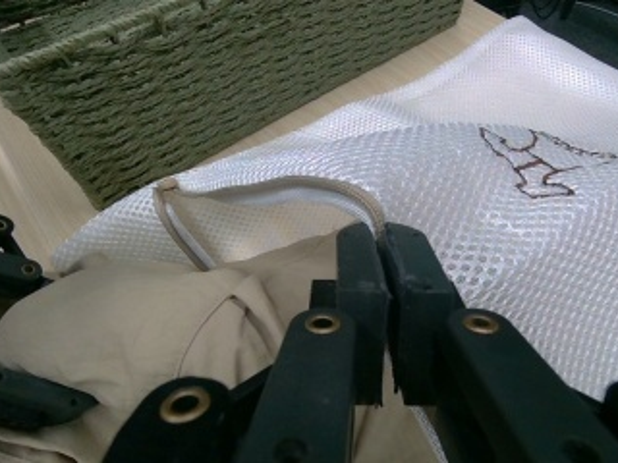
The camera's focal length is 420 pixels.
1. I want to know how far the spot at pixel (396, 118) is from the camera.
33.6 centimeters or so.
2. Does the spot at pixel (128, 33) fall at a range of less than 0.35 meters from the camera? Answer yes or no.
yes
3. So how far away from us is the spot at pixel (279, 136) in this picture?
Roughly 33.8 centimeters.
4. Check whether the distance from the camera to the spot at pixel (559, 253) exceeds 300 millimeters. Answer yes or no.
no
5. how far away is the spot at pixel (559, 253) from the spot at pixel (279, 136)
They're about 23.3 centimeters apart.
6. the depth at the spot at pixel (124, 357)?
It's roughly 15.8 centimeters from the lens.
